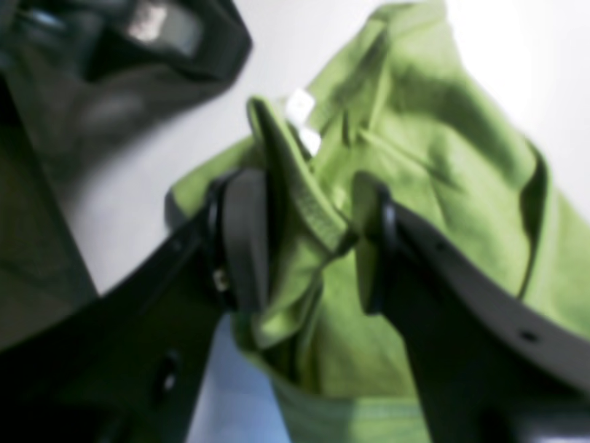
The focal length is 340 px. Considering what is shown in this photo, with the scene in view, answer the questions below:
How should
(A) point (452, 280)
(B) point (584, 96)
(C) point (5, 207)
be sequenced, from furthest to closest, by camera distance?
(C) point (5, 207)
(B) point (584, 96)
(A) point (452, 280)

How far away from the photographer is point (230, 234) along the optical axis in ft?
0.286

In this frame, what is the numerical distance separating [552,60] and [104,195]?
273 mm

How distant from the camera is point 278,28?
0.196 meters

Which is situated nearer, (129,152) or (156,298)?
(156,298)

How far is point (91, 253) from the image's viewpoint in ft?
0.673

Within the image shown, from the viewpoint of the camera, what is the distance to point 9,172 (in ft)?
2.943

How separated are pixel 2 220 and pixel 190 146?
990 millimetres

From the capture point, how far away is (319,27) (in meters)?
0.194

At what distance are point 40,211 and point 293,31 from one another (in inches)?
38.10

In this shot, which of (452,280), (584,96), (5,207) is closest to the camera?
(452,280)

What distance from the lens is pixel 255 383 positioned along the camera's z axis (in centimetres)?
20.2

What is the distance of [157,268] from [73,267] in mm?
994

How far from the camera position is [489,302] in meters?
0.060

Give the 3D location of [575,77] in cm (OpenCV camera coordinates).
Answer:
(16.4, -8.4, 18.8)

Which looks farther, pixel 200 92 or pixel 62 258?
pixel 62 258

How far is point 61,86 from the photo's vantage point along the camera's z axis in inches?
7.73

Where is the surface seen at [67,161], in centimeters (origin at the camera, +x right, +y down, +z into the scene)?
(-13.1, -3.5, 20.0)

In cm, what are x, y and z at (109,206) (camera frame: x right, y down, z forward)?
(-10.9, -0.9, 20.4)

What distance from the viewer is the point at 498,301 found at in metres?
0.060

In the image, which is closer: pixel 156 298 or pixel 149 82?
pixel 156 298

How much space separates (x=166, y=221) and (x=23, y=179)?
3.083 ft

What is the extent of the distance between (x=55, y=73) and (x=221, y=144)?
10.1 cm
